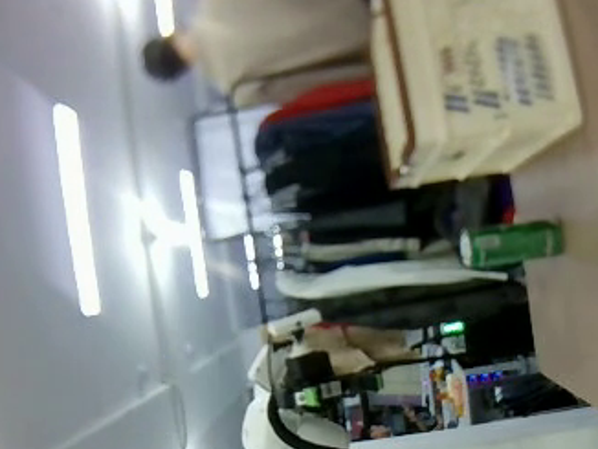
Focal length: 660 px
The standing can at [509, 246] lies at a distance from the basket at [466, 54] of about 0.27 m.
Comparing pixel [48, 332] with pixel [441, 116], the object at greater depth is pixel [48, 332].
distance from pixel [321, 206] to pixel [252, 99] is roughly 0.61 m
Measured in 3D, the distance from pixel [48, 332] to pixel [178, 295] is 1.78 m.
Relative to the camera, the basket at [466, 54] sits at a depth of 0.74 m.
Seen from the camera, the standing can at [509, 246] lies at a depth of 0.86 m.
The camera depth at pixel [252, 99] is 2.41 m.
The real-world distance between pixel [173, 235] and pixel [441, 116] is approximately 3.86 m.
